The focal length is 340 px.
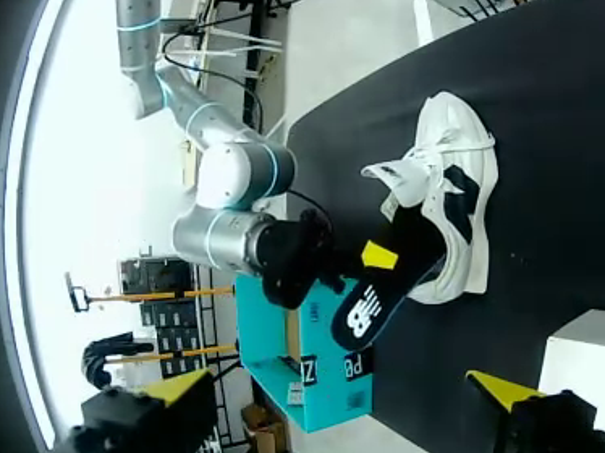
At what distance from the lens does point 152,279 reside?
8.766ft

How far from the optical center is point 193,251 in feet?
1.762

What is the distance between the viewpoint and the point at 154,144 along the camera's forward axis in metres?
3.065

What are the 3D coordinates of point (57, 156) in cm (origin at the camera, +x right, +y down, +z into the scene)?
(-235.4, -71.3, 258.6)

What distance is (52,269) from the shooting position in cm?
255.4

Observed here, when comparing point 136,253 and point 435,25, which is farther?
point 136,253

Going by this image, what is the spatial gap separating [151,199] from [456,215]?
3.144 metres

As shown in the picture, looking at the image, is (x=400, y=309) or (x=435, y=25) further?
(x=435, y=25)

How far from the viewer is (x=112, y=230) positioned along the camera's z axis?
2849 mm

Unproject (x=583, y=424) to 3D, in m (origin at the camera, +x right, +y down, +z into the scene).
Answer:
(0.065, 0.046, 0.049)

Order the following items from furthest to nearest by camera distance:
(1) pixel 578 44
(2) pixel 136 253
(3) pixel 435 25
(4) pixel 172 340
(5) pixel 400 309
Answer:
1. (2) pixel 136 253
2. (4) pixel 172 340
3. (3) pixel 435 25
4. (5) pixel 400 309
5. (1) pixel 578 44

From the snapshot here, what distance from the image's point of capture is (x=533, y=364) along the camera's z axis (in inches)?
12.92

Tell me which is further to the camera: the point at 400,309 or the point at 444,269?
the point at 400,309

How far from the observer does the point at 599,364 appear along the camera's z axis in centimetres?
15.9

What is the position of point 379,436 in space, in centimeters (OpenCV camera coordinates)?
(44.2, 127.0, 174.5)

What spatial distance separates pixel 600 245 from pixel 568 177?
87 mm

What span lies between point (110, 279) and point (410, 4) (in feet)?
10.442

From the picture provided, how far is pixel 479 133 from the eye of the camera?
38.4cm

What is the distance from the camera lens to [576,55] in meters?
0.266

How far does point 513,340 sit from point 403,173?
0.850ft

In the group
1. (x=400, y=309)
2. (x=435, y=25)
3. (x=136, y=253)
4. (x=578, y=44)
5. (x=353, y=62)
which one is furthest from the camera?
(x=136, y=253)

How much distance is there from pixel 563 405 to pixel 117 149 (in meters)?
3.478

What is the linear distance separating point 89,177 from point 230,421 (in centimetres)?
299.2
